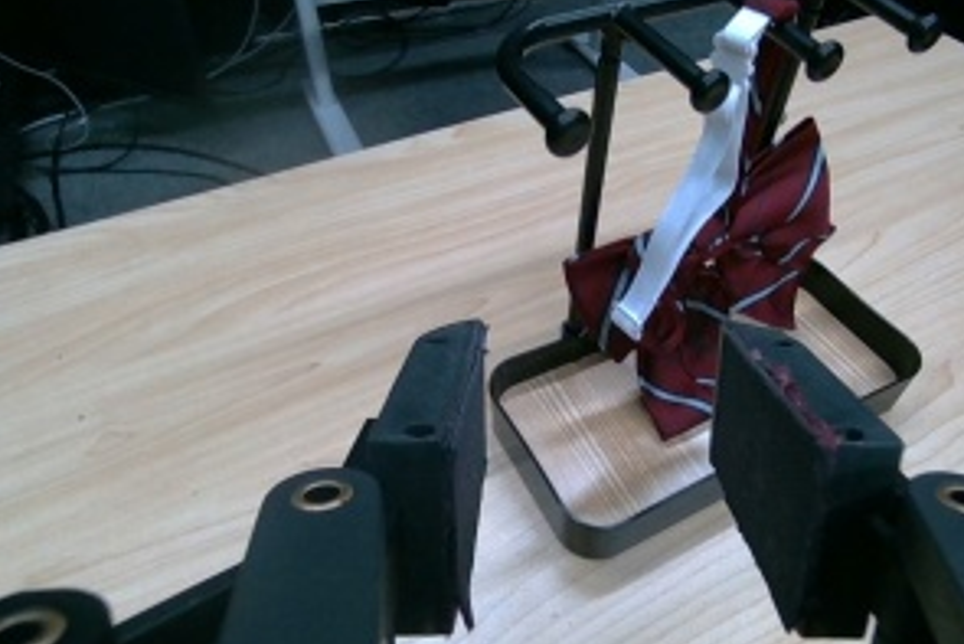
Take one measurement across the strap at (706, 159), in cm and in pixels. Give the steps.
Actual size ~ 11.9 cm
Edge pixels: (639, 337), (762, 13)
Size in pixels = sqrt((762 - 639)**2 + (337 - 13)**2) = 347 px
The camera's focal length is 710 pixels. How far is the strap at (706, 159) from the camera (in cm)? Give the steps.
Depth = focal length * actual size / size in pixels = 710 * 11.9 / 347 = 24.3 cm
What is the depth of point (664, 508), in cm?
29.0
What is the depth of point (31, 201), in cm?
144.1
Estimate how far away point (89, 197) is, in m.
1.472
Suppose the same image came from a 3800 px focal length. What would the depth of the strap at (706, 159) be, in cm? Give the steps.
Depth = focal length * actual size / size in pixels = 3800 * 11.9 / 347 = 130.3 cm
